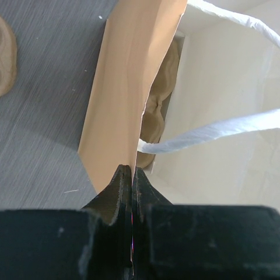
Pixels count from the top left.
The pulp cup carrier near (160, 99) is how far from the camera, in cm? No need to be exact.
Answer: 35 centimetres
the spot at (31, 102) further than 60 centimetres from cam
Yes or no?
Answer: no
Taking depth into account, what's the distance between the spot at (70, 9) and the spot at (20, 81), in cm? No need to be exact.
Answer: 13 centimetres
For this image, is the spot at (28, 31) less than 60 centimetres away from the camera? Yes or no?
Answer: yes
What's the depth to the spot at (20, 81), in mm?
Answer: 326 millimetres
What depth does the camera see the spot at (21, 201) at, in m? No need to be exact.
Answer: 0.37 metres
